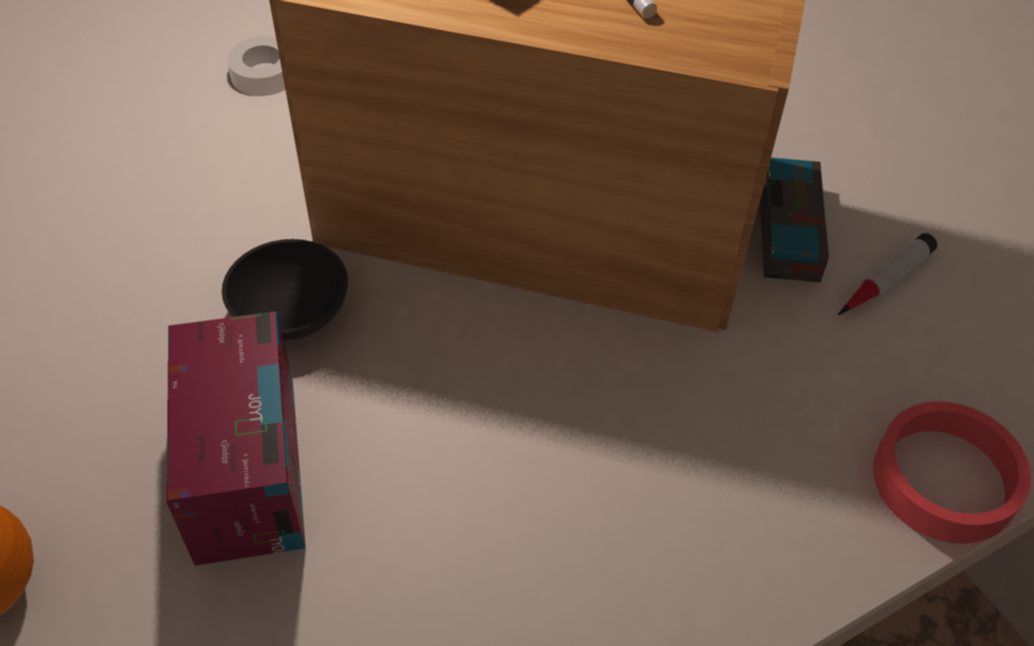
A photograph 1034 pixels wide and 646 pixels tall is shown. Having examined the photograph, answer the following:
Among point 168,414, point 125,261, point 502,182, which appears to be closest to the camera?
point 168,414

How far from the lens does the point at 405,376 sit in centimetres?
76.3

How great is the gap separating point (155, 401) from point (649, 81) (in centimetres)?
38.6

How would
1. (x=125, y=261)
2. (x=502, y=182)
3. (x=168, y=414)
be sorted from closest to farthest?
(x=168, y=414) < (x=502, y=182) < (x=125, y=261)

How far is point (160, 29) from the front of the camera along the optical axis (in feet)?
3.291

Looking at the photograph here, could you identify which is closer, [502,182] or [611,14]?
[611,14]

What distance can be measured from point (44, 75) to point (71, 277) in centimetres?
24.5

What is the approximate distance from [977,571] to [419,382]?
3.735 ft

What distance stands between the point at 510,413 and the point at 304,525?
0.501 ft

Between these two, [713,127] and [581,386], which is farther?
[581,386]

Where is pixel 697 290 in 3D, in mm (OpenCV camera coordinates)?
(124, -23, 765)

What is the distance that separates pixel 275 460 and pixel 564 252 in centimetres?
25.6

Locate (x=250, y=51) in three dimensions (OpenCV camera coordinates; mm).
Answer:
(-230, -235, 960)

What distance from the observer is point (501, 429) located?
2.419 feet

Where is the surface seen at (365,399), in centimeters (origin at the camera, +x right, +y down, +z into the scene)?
(-10.2, 5.2, 75.1)

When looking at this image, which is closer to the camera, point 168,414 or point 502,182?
point 168,414

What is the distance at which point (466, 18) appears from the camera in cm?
66.2

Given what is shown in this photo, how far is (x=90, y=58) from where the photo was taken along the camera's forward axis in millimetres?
975

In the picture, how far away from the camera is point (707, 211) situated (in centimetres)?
70.8

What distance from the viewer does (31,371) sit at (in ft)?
2.494

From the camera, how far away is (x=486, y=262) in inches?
31.59

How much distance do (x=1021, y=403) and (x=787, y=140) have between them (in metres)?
0.290

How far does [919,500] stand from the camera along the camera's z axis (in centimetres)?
68.1
